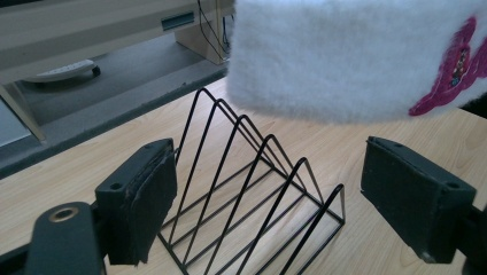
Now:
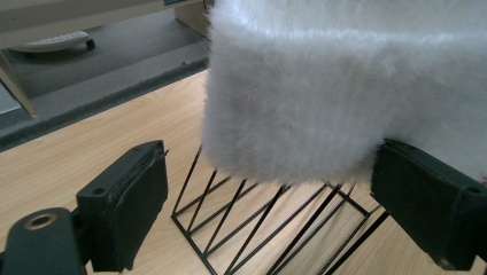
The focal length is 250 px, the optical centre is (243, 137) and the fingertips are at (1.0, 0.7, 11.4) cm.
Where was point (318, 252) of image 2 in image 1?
[292, 261]
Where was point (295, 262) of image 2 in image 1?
[270, 271]
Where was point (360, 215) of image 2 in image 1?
[335, 223]
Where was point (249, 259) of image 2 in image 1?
[227, 268]
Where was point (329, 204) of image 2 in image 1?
[305, 213]
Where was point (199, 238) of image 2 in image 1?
[179, 251]
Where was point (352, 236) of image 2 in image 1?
[325, 244]
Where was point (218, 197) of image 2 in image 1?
[199, 212]
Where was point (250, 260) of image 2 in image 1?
[228, 269]
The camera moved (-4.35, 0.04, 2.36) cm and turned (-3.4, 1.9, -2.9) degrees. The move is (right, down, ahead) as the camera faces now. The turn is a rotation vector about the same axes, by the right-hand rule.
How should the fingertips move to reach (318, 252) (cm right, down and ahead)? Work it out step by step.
Match in image 1: (292, 261)
Lens distortion: small
With the camera's turn undone = (292, 261) rotated by (3.4, -1.9, 2.9) degrees = (276, 244)
Disparity in x = 276 − 318 = -42 px
Pixels from centre = 276 − 243 = 33 px
Depth = (focal length × move right − pixels from centre × move ahead) ÷ disparity = (250 × (-4.35) − 33 × 2.36) ÷ (-42) = (-1087.5 − 77.88) ÷ (-42) = -1165.38 ÷ (-42) = 27.7 cm
Right of the camera ≈ 8.3 cm
Down from the camera ≈ 12.9 cm
From the fingertips = (right, down, depth) − fingertips = (8.3, 12.9, 27.7) − (1.0, 0.7, 11.4) = (7.3, 12.2, 16.3) cm
Between the fingers? no
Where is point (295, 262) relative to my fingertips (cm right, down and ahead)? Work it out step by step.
Match in image 1: (270, 271)
Lens distortion: small
With the camera's turn undone = (270, 271) rotated by (3.4, -1.9, 2.9) degrees = (255, 253)
Disparity in x = 255 − 295 = -40 px
Pixels from centre = 255 − 243 = 12 px
Depth = (focal length × move right − pixels from centre × move ahead) ÷ disparity = (250 × (-4.35) − 12 × 2.36) ÷ (-40) = (-1087.5 − 28.32) ÷ (-40) = -1115.82 ÷ (-40) = 27.9 cm
Right of the camera ≈ 5.9 cm
Down from the camera ≈ 14.1 cm
From the fingertips = (right, down, depth) − fingertips = (5.9, 14.1, 27.9) − (1.0, 0.7, 11.4) = (4.9, 13.4, 16.5) cm
Between the fingers? no
